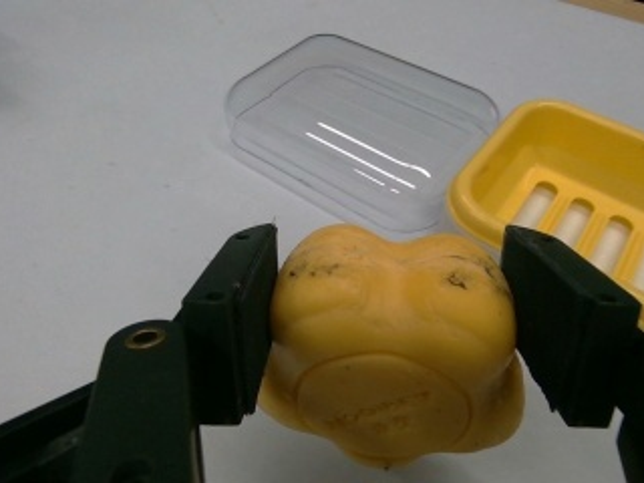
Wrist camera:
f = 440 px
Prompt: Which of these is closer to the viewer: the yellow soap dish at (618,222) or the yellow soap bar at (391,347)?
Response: the yellow soap bar

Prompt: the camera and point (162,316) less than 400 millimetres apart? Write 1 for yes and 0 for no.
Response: 1

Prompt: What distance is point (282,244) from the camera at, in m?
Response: 0.196 metres

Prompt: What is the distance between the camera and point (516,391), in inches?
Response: 3.5 inches

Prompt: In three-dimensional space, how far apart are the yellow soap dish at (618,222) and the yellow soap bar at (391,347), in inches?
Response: 6.6 inches

